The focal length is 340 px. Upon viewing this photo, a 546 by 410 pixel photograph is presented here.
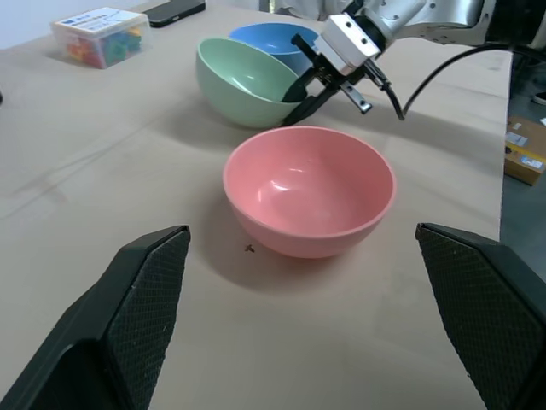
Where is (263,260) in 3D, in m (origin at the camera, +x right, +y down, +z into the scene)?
(-0.008, 0.043, 0.273)

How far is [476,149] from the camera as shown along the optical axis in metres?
0.390

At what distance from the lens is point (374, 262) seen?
27.2 centimetres

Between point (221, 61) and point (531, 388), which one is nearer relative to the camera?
point (531, 388)

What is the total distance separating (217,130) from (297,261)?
0.215 meters

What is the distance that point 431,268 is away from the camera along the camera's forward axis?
0.313 ft

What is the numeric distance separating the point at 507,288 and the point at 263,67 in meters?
0.419

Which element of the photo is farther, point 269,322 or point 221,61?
point 221,61

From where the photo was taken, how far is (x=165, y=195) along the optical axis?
12.95 inches

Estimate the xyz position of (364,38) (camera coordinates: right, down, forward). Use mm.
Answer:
(93, -171, 342)

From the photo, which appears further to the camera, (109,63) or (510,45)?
(109,63)

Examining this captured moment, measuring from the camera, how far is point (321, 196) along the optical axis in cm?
32.0

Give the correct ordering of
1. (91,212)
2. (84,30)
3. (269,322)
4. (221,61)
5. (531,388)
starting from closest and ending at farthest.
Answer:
(531,388) < (269,322) < (91,212) < (221,61) < (84,30)

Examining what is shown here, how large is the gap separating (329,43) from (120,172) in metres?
0.257

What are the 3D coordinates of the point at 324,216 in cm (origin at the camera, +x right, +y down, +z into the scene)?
(4.6, 0.9, 30.4)

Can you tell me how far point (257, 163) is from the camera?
31.6 centimetres

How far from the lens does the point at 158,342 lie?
0.250ft

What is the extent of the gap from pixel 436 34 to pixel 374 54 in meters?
0.074

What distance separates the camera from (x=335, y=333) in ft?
0.752

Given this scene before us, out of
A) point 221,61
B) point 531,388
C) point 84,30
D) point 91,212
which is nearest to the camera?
point 531,388

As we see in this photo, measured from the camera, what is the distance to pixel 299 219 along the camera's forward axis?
30.3 centimetres

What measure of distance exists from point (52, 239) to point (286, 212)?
20.5cm

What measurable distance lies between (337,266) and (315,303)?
0.039m
